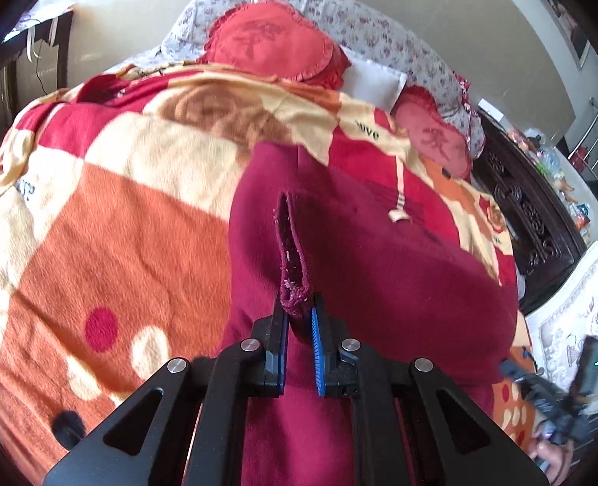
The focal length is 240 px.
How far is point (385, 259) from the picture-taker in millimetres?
173

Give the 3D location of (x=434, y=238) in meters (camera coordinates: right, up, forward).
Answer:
(0.155, 0.005, 0.239)

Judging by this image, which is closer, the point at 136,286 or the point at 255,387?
the point at 255,387

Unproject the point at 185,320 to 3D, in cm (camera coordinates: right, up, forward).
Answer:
(-7.7, -5.3, 14.3)

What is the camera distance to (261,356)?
7.4 cm

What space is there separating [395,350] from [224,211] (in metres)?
0.165

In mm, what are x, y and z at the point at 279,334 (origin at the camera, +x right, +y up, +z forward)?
(-7, -35, 85)

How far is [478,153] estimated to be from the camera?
821 mm

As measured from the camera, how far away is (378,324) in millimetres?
154

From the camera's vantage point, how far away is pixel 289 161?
0.521ft

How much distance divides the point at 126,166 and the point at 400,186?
14.53 inches

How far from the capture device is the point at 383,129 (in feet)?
1.345

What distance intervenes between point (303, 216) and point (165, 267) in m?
0.105

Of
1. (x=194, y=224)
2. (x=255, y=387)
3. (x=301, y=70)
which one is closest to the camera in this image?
(x=255, y=387)

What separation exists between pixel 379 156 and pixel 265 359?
0.374 m

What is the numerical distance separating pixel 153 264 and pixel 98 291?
0.049 metres

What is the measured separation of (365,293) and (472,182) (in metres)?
1.038

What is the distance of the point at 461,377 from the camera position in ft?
0.548

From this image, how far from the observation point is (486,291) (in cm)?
20.3

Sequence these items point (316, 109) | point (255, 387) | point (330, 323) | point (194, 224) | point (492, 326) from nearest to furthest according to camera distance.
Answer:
point (255, 387) < point (330, 323) < point (194, 224) < point (492, 326) < point (316, 109)

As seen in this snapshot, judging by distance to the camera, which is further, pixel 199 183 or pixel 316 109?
pixel 316 109

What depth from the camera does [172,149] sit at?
0.170 metres

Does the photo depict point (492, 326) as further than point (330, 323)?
Yes
